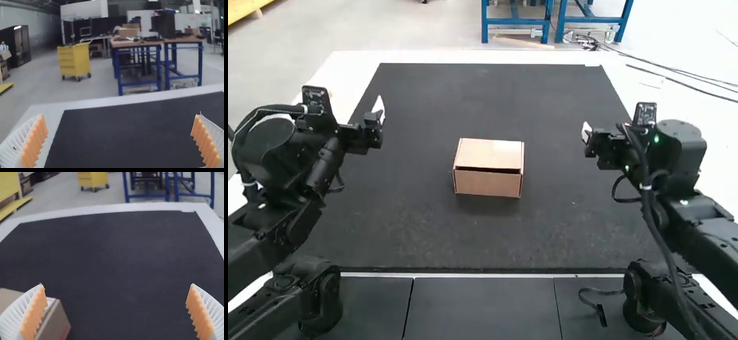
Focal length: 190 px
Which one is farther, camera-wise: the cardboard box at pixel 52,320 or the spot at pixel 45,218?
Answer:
That would be the spot at pixel 45,218.
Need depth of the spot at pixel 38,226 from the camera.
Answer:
About 0.959 m from the camera.
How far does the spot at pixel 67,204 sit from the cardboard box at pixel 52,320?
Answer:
roughly 3.785 m
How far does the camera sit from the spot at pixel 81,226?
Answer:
Approximately 0.856 m.
